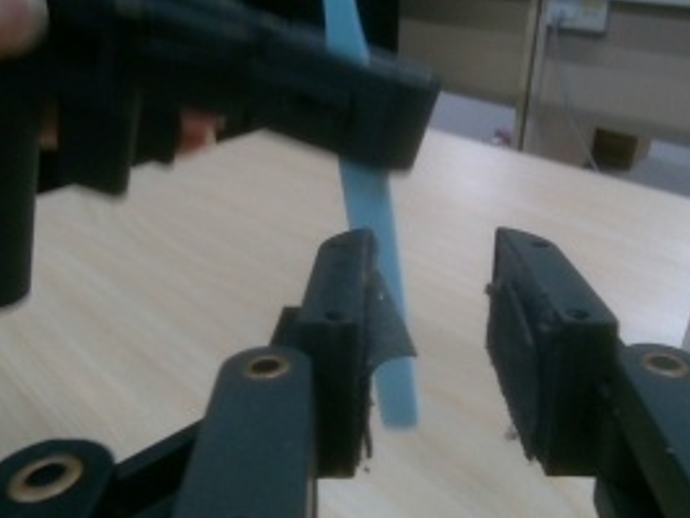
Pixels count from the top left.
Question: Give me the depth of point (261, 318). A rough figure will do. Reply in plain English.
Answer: Along the camera's viewing axis, point (261, 318) is 34 cm out.

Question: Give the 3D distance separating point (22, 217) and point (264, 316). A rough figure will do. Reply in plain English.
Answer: Straight-line distance, point (22, 217) to point (264, 316): 17 cm.

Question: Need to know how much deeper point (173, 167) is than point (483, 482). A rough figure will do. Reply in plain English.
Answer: The distance from the camera to point (173, 167) exceeds that to point (483, 482) by 31 cm.

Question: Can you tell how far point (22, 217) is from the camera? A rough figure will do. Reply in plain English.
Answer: Along the camera's viewing axis, point (22, 217) is 19 cm out.

